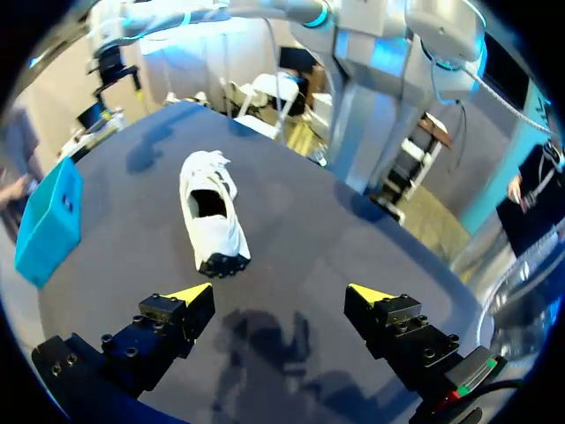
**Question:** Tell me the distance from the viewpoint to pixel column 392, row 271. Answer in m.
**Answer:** about 0.304 meters

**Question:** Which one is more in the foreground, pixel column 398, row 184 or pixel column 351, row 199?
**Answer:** pixel column 351, row 199

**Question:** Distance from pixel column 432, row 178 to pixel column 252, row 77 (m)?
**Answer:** about 2.582 meters

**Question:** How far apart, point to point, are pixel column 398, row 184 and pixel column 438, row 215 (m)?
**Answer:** about 1.040 meters

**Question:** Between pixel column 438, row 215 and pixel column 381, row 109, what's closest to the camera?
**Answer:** pixel column 381, row 109

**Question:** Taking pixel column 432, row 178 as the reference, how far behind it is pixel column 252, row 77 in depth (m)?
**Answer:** about 0.368 meters

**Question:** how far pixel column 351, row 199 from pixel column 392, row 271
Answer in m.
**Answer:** about 0.187 meters

